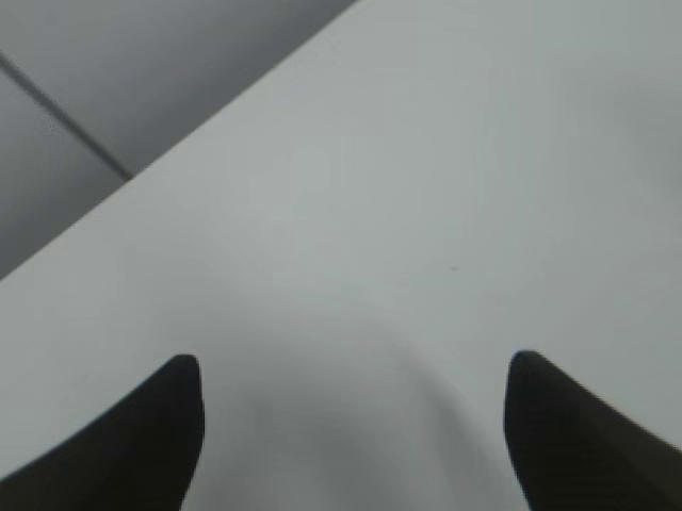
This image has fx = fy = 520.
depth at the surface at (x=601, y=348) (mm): 201
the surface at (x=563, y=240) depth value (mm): 227
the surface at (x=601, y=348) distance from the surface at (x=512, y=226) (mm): 64
